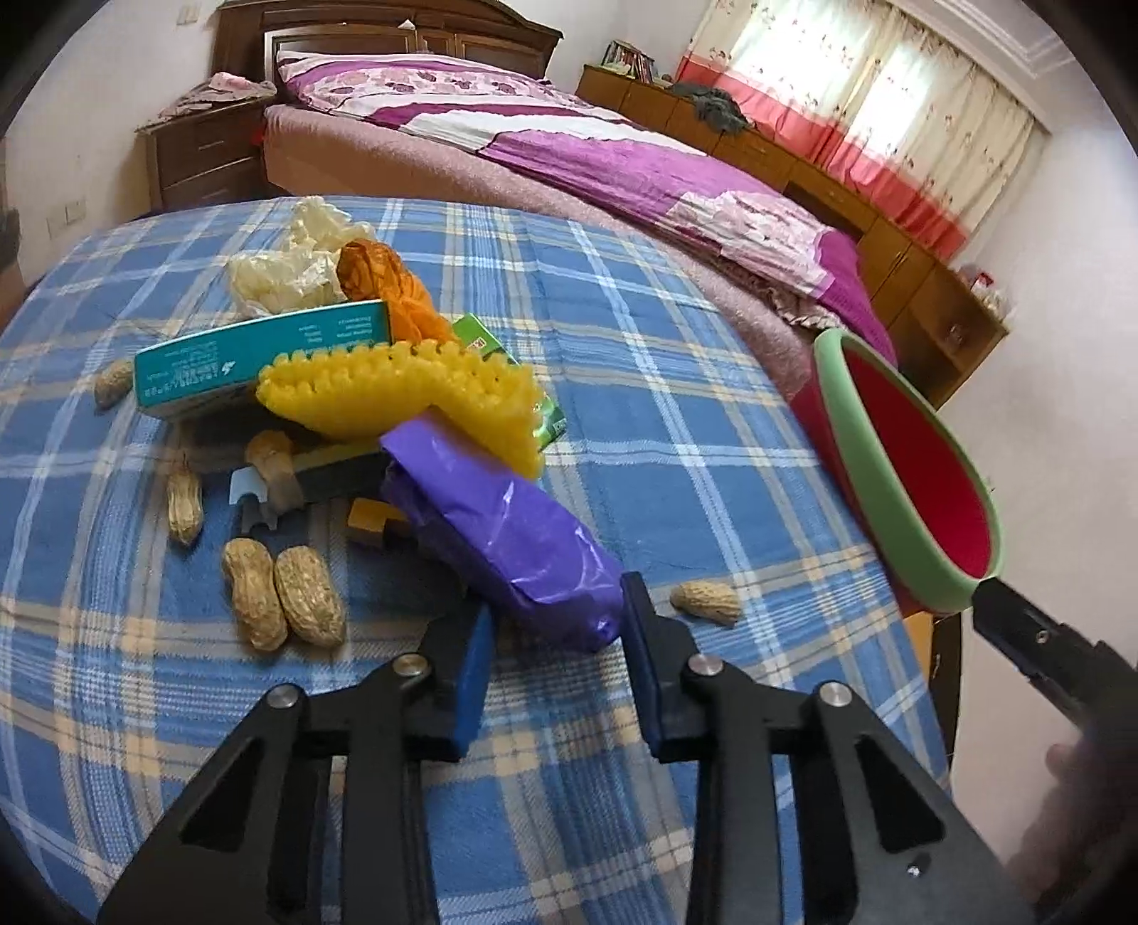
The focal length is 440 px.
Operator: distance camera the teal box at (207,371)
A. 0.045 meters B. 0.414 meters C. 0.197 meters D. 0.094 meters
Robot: D
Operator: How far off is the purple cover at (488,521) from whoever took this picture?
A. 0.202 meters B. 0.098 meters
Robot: B
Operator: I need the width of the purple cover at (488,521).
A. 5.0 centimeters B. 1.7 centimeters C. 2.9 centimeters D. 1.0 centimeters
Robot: C
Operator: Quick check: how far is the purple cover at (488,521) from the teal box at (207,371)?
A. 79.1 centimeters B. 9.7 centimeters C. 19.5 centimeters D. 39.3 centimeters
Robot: B
